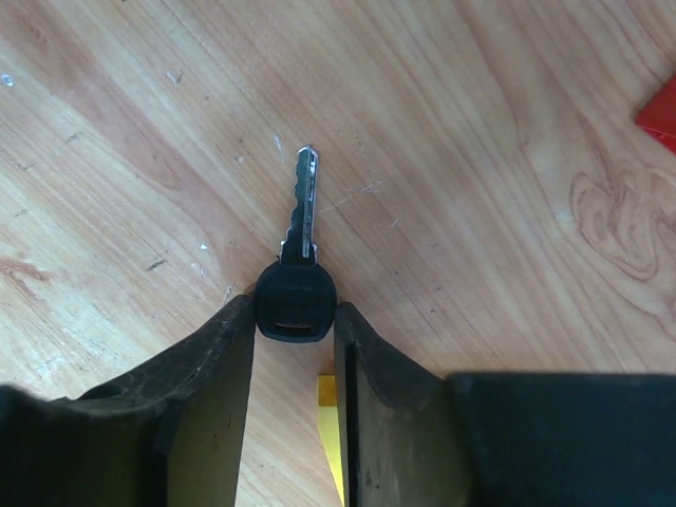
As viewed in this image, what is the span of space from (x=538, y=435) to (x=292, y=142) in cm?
10.7

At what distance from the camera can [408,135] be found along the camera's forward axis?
12.7cm

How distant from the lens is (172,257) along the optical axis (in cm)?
14.1

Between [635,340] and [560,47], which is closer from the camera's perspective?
[560,47]

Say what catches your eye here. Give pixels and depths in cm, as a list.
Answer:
- key (299, 265): 14.0 cm

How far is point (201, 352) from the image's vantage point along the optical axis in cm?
9.3

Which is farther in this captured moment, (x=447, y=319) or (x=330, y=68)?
(x=447, y=319)

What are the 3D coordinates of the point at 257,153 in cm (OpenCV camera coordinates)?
(-2.3, -2.8, 12.8)

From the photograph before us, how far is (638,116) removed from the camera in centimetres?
12.7

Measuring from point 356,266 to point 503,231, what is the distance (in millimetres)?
46

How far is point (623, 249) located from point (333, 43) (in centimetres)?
10.8

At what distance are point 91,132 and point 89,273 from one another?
0.046 m

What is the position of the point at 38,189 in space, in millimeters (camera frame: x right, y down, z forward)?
(-90, -19, 130)

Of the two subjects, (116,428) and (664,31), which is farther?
(664,31)

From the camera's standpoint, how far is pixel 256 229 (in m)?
0.138

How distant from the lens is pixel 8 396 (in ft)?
0.111

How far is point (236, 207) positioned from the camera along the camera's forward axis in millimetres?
135

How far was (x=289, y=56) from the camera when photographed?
11.7 cm
